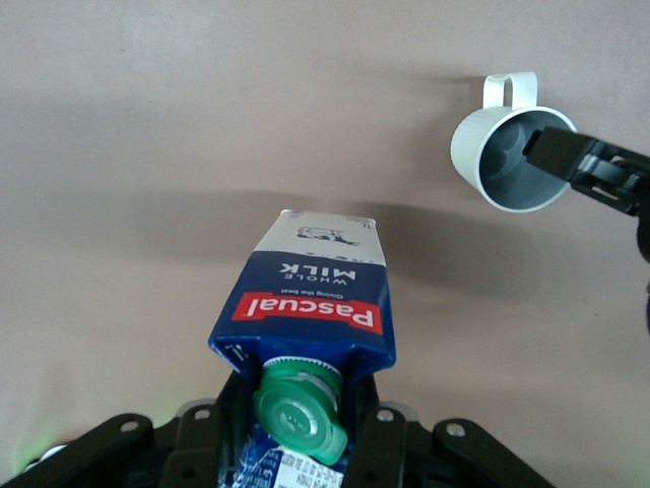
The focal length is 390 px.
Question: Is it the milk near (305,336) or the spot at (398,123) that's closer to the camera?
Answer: Pretty sure it's the milk near (305,336).

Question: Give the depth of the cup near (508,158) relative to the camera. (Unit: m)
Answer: The camera is 0.399 m from the cup near (508,158).

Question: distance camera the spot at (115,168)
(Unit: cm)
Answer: I'd say 42.7 cm.

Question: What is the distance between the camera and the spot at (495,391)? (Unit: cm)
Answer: That's 51.2 cm.

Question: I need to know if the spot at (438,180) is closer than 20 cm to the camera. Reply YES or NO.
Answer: NO

